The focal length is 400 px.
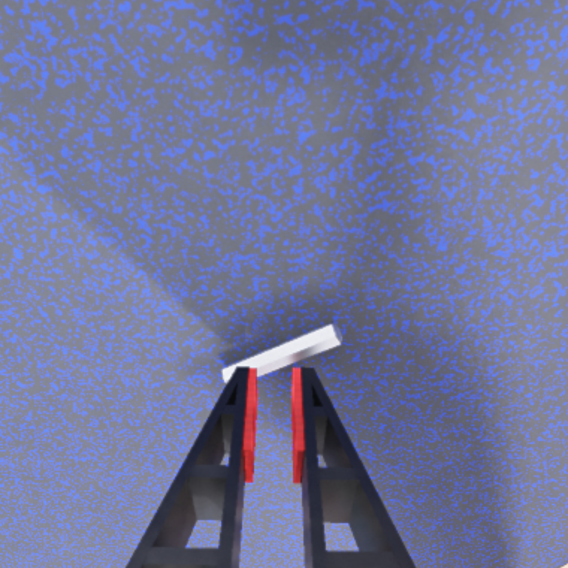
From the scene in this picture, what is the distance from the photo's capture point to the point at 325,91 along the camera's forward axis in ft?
0.299

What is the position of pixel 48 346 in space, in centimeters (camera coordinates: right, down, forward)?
(-8.3, 2.1, 14.3)

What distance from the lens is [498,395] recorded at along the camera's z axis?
0.507 ft

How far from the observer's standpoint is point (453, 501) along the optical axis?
7.88 inches

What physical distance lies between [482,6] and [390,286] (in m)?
0.074

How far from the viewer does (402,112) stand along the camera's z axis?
0.094 meters

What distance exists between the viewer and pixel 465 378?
0.150 meters

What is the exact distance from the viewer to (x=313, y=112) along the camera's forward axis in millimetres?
94

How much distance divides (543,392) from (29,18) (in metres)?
0.192

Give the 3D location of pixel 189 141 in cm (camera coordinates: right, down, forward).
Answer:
(-2.4, -3.7, 9.9)

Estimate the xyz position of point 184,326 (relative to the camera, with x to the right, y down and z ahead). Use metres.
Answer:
(-0.033, 0.013, 0.137)

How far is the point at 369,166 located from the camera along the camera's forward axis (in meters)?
0.102

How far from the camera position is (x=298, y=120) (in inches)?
3.75

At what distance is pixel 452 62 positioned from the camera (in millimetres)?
87

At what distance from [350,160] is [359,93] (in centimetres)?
1.6
